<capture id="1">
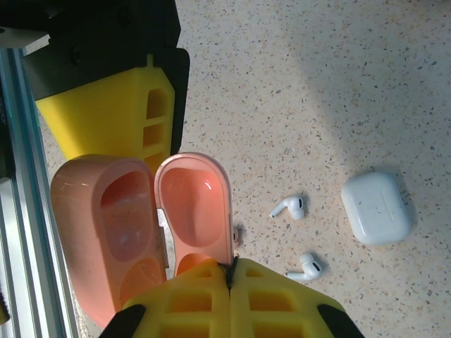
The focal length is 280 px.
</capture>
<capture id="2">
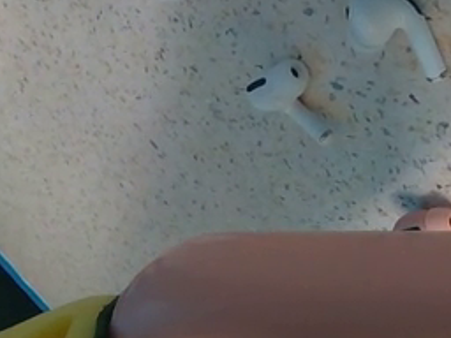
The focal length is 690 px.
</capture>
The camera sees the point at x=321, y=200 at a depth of 26.5 cm.
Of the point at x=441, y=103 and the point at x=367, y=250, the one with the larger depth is the point at x=441, y=103.
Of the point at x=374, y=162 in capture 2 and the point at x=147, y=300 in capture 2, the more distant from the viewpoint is the point at x=374, y=162 in capture 2.
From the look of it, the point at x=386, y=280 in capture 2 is 7.3 cm from the camera.
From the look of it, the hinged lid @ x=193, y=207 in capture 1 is 8.4 cm from the camera.
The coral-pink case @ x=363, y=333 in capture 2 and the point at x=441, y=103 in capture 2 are 13.4 cm apart.
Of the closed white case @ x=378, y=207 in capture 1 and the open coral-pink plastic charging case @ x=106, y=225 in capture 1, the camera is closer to the open coral-pink plastic charging case.
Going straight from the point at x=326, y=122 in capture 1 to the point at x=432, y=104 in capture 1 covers 9.2 cm.
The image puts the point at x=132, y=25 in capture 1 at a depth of 8.7 cm.
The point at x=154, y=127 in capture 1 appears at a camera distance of 10.5 cm.
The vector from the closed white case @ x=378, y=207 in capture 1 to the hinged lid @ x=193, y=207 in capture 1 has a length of 19.5 cm.
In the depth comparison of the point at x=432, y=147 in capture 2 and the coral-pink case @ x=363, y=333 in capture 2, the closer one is the coral-pink case @ x=363, y=333 in capture 2.
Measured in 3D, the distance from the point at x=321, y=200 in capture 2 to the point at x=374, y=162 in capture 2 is 4.1 cm.
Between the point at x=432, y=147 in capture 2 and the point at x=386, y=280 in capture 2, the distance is 14.1 cm.
